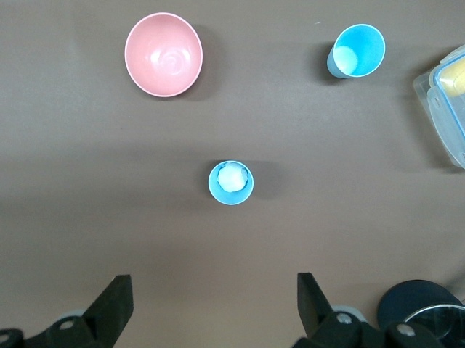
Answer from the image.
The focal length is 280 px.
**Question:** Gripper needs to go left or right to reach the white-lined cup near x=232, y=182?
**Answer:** right

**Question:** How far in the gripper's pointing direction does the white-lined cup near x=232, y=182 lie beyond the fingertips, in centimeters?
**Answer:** 36.7

